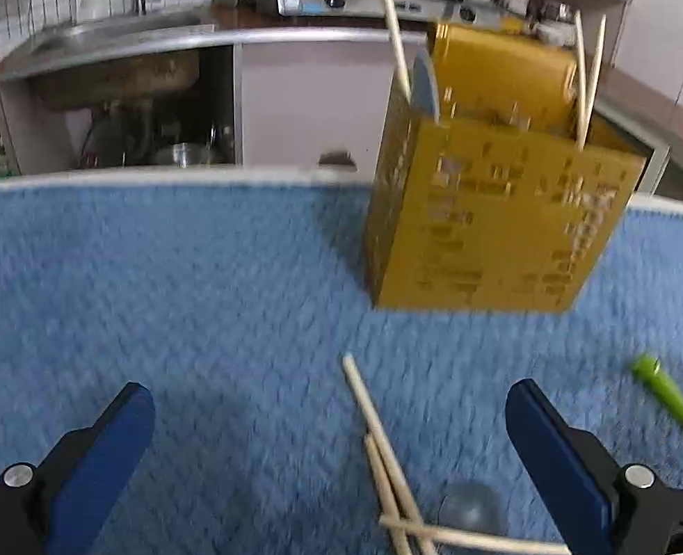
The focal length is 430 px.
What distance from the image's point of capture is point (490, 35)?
230mm

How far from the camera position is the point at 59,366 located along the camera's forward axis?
209mm

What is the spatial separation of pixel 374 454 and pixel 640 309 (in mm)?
270

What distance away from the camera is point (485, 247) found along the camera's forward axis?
24.5 cm

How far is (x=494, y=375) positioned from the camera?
0.25 meters

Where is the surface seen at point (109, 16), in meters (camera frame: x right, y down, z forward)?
(-0.728, -0.824, 1.026)

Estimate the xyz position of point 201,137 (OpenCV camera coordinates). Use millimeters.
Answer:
(-475, -476, 1353)

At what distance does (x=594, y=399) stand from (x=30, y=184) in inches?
19.96

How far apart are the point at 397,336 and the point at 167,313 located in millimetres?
143

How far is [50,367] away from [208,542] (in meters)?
0.14

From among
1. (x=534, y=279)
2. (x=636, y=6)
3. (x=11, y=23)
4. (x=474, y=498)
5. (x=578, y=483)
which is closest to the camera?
(x=578, y=483)

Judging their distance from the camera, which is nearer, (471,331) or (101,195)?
(471,331)

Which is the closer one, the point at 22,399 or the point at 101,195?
the point at 22,399

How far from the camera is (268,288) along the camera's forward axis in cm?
27.7

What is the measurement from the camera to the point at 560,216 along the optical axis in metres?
0.23

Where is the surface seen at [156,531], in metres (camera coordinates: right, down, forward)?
(-0.083, 0.116, 0.158)

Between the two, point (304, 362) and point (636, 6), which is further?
point (636, 6)

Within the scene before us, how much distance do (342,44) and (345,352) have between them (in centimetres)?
96.4

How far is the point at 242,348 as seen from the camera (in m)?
0.24

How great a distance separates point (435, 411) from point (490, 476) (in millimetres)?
48

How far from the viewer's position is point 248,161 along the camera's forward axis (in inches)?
43.88

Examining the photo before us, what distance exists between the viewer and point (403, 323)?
0.884 feet

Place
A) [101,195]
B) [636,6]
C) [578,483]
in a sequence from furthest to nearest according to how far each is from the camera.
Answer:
[636,6], [101,195], [578,483]
